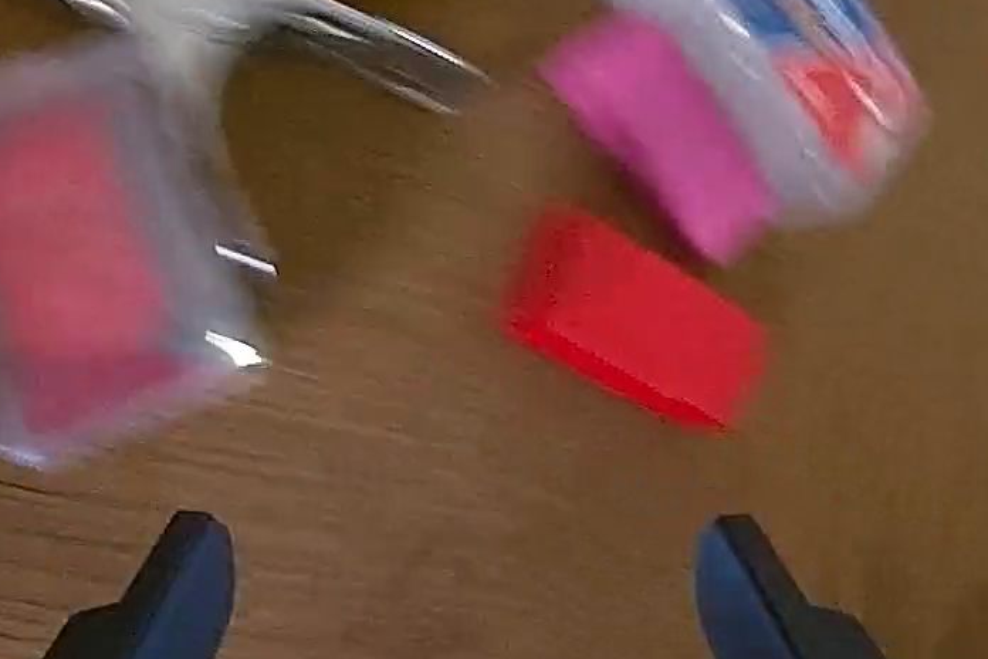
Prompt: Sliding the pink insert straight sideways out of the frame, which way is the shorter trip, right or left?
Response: left

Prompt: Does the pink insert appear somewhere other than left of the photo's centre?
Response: no

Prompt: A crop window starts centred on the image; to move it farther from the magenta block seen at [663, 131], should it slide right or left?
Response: left

